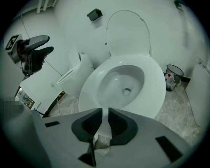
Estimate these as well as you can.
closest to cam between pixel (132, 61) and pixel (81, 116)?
pixel (81, 116)
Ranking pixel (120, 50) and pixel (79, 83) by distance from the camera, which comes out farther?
pixel (79, 83)
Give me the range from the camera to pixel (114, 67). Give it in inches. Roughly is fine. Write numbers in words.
thirteen inches
